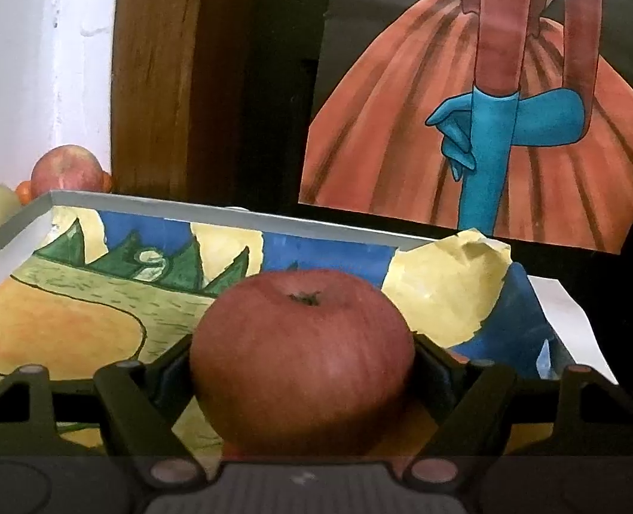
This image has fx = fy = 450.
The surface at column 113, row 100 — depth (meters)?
Roughly 0.358 meters.
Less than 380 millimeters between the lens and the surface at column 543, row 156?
No.
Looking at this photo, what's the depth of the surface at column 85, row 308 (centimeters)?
Roughly 24.7 centimeters.
